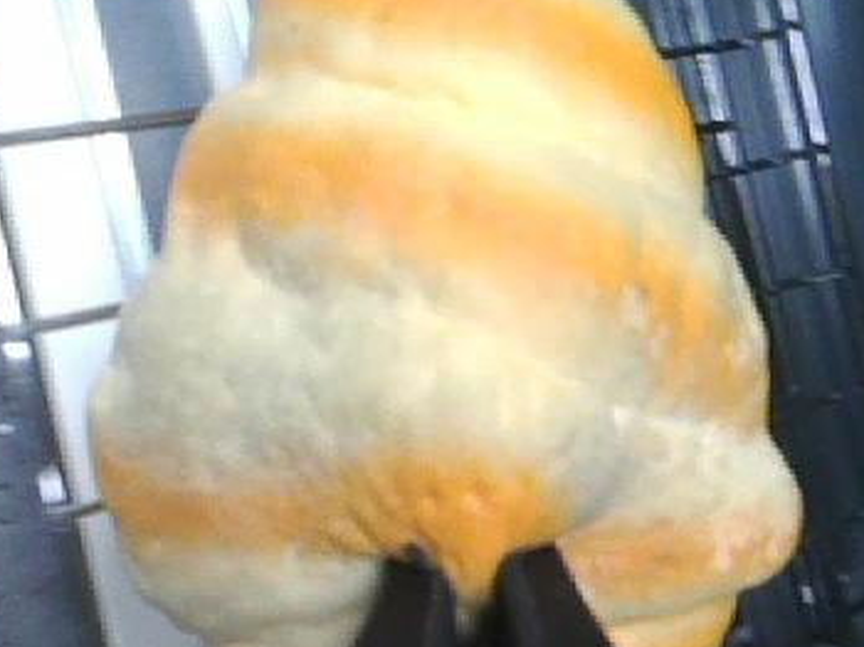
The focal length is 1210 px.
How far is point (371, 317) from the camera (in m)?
0.11
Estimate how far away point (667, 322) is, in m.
0.12
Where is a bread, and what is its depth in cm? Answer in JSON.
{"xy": [440, 314], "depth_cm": 11.0}
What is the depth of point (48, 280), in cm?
21.1
